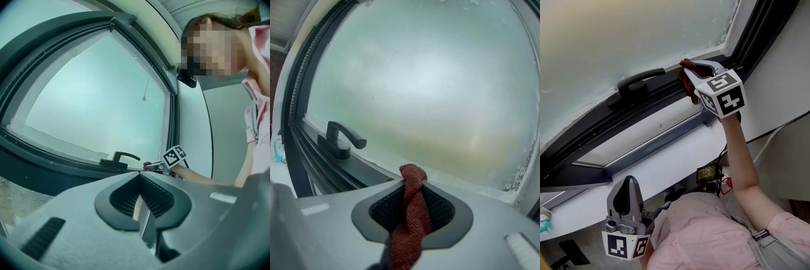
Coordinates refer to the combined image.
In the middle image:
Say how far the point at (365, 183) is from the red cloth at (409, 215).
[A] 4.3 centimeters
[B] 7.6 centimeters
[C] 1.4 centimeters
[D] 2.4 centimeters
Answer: B
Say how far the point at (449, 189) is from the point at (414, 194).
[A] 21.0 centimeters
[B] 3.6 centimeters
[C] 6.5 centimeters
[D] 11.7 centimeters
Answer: B
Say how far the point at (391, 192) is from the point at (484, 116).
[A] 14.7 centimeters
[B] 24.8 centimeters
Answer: A
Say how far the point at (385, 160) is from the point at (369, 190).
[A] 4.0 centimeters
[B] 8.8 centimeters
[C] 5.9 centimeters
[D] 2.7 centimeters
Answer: B
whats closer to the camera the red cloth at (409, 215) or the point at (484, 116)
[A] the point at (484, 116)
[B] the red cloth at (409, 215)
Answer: B
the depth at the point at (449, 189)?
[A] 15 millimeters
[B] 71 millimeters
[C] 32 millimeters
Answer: B
